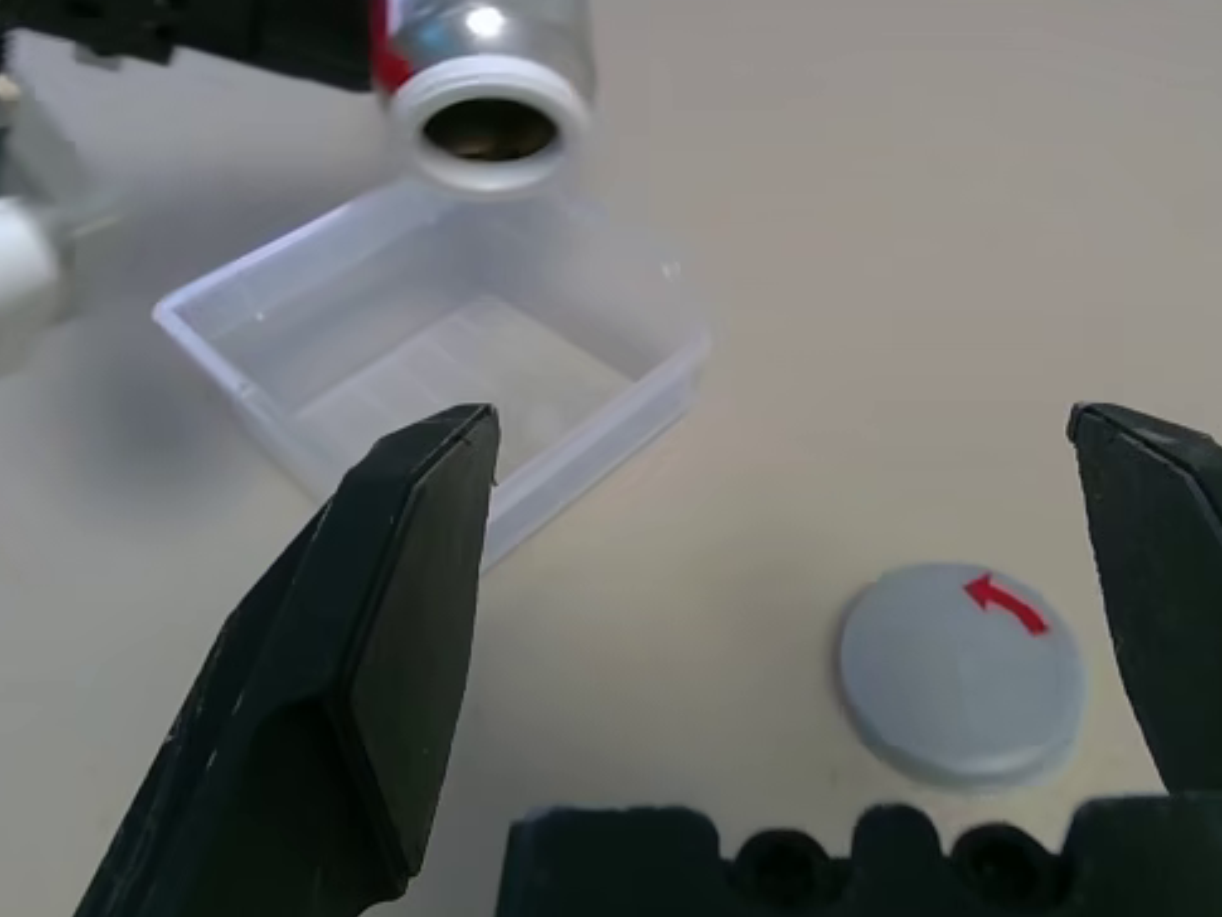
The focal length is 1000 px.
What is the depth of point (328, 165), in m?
0.38
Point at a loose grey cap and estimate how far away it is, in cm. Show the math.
Pixel: (961, 671)
Edges: (832, 669), (1084, 684)
Span in the image = √((1084 − 832)² + (684 − 669)²) = 252 px
True span ≈ 5.0 cm
Depth = focal length × true span ÷ span in the image = 1000 × 5.0 ÷ 252 = 19.8 cm
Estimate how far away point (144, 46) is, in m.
0.22
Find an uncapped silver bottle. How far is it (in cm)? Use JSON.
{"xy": [474, 6], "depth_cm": 22.2}
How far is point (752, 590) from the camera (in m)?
0.22
